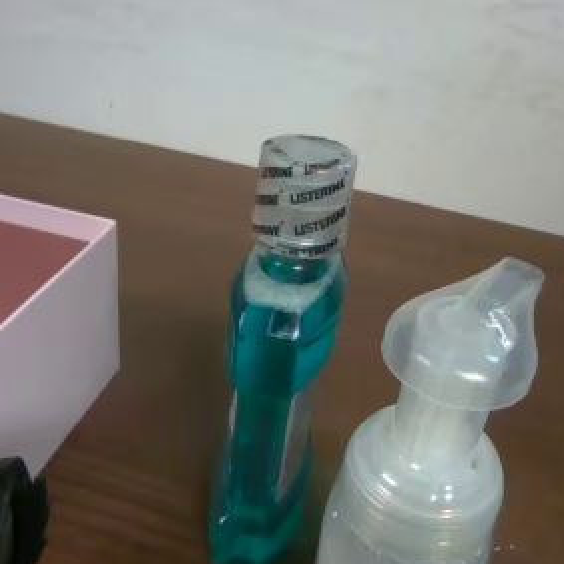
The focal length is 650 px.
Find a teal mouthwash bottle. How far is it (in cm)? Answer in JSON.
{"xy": [291, 280], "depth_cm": 20.9}
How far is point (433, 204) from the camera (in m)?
0.620
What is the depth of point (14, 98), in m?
0.650
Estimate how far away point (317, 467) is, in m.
0.323
